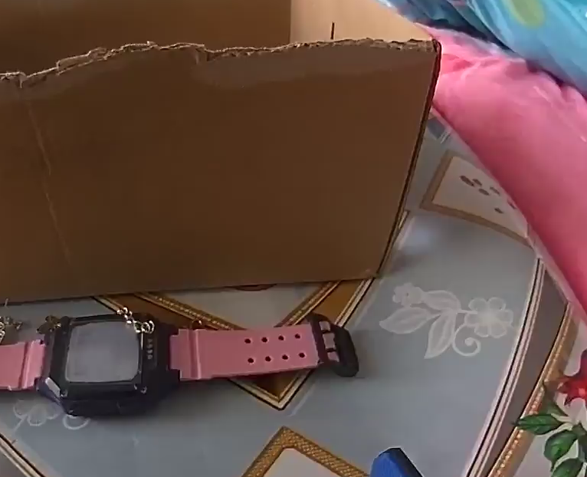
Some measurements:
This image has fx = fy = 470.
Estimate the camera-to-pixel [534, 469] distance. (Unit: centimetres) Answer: 13.5
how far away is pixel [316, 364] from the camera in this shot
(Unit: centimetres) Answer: 16.6
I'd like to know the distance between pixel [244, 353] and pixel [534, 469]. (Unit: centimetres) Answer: 11.4
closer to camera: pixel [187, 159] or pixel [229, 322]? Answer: pixel [187, 159]
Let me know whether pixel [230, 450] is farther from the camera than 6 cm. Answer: yes
